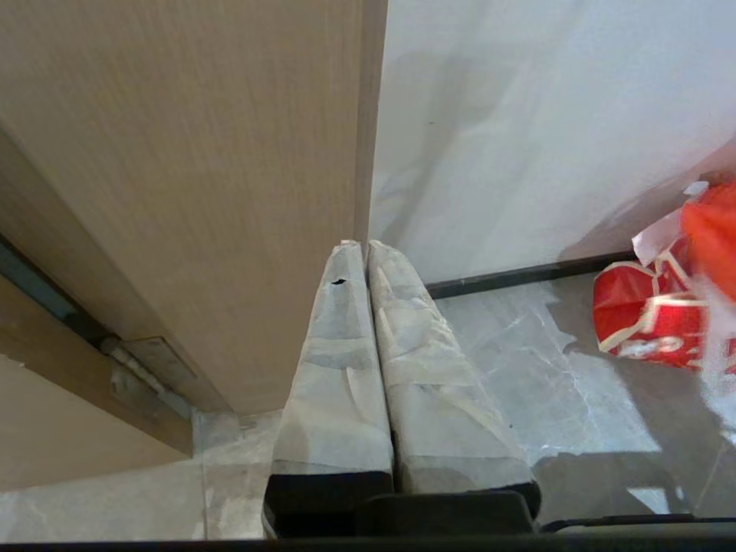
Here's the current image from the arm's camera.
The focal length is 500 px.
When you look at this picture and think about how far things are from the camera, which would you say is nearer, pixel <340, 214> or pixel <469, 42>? Closer: pixel <340, 214>
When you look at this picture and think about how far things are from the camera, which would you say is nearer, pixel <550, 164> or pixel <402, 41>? Closer: pixel <402, 41>
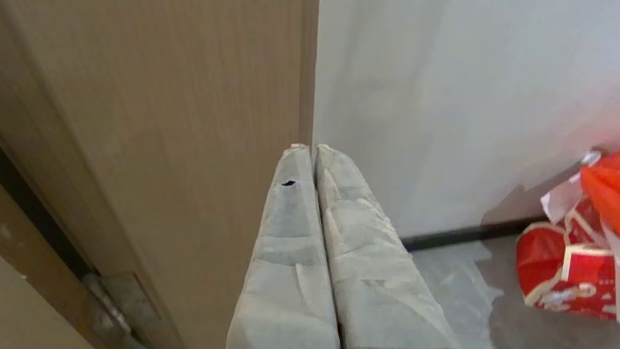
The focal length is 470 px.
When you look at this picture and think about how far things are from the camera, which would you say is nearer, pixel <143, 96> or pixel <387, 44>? Closer: pixel <143, 96>
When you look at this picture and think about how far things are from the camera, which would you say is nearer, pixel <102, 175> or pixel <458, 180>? Closer: pixel <102, 175>
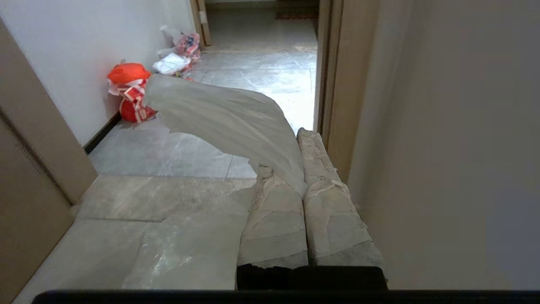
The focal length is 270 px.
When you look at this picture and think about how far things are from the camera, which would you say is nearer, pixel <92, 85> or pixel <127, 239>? Closer: pixel <127, 239>
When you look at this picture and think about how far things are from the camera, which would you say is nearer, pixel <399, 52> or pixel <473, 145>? Closer: pixel <473, 145>
